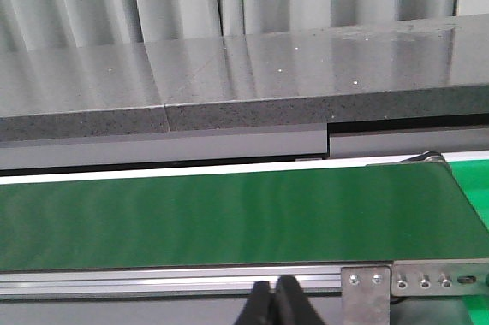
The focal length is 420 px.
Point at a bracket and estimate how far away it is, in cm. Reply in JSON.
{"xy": [368, 303], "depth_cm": 29.5}
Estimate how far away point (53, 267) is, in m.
0.315
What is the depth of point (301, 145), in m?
0.594
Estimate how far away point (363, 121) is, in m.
0.568
